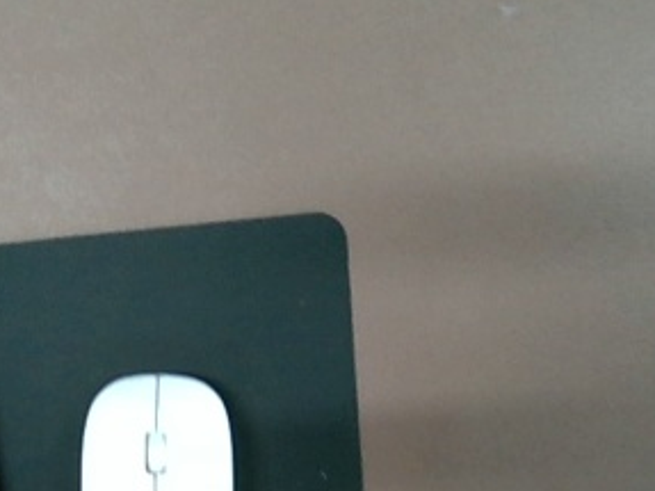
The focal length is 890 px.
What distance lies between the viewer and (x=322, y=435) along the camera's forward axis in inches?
13.38

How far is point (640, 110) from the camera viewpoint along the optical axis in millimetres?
341

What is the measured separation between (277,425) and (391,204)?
0.308ft

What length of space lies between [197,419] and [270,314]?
48 millimetres

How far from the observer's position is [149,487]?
0.319m

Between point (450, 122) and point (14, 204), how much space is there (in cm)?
16.4

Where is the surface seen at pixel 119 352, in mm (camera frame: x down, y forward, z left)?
(41, 334, 80)

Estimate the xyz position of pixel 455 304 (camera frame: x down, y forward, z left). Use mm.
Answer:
(23, 341, -47)

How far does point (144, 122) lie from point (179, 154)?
17 mm

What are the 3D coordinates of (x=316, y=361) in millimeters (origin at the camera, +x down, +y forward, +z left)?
(45, 338, 5)

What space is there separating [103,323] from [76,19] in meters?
0.112

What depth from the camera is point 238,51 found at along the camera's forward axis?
331 mm

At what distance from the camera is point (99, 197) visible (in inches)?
13.01

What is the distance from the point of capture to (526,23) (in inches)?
13.24

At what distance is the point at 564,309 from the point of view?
34.3 centimetres

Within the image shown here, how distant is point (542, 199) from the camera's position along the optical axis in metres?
0.340

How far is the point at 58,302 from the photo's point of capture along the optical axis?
13.04 inches

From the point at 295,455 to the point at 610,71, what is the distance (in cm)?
18.0
